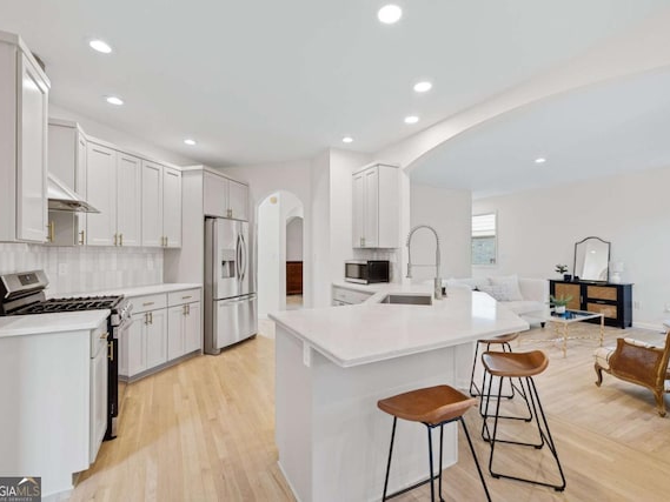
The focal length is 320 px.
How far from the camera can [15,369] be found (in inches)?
67.1

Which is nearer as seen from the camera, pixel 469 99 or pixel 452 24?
pixel 452 24

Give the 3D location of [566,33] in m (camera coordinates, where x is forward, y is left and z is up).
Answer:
(2.08, -1.52, 1.43)

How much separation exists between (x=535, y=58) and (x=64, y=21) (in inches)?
125

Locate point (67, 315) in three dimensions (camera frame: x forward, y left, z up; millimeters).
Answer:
(2056, 1658, -402)

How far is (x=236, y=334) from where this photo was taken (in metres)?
4.47

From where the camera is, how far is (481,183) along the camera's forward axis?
21.8ft

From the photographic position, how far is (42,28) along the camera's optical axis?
2120 millimetres

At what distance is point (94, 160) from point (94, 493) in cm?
283

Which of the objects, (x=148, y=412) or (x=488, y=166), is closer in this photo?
(x=148, y=412)

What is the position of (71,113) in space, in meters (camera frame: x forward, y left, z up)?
(3.28, 2.61, 1.37)

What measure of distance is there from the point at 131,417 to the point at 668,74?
509 centimetres

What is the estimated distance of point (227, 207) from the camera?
14.9 ft

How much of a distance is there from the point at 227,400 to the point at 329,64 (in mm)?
2946

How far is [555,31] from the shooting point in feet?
6.76

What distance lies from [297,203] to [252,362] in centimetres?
344

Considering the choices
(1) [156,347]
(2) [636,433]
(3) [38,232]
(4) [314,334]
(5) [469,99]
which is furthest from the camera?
(1) [156,347]

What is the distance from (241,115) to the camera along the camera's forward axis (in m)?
3.39

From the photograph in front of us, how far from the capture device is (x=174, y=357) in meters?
3.76

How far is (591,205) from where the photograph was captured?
20.5ft

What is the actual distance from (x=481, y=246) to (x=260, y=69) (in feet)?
24.9

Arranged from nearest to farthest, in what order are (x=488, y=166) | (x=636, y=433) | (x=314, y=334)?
(x=314, y=334) < (x=636, y=433) < (x=488, y=166)

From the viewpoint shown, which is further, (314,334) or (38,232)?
(38,232)
